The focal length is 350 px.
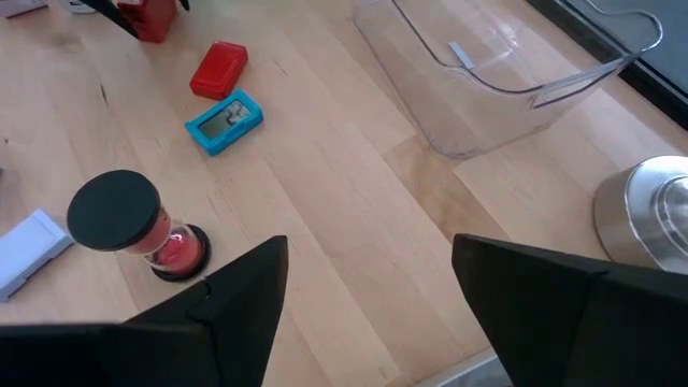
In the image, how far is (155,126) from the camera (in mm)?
327

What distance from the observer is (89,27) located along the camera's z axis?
1.233 feet

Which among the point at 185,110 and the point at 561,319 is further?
the point at 185,110

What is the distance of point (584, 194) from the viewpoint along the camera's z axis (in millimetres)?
321

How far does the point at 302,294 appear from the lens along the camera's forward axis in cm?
27.1

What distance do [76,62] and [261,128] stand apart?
0.687 feet

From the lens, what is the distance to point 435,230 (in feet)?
0.980

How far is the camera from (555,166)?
0.332 meters

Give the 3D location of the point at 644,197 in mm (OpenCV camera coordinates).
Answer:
(246, 5, 281)

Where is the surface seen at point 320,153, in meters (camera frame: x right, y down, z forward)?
(-0.020, -0.035, 0.325)

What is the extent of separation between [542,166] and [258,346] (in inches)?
13.15

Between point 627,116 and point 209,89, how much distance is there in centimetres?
42.7

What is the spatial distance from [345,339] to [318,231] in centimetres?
8.6

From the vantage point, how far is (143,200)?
19.2cm

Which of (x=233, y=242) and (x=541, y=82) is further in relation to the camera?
(x=541, y=82)

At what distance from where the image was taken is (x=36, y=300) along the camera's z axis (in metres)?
0.259

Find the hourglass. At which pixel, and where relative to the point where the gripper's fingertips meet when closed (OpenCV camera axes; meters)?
(134, 227), offset (-0.121, 0.001, 0.076)

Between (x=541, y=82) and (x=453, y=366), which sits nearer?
(x=453, y=366)
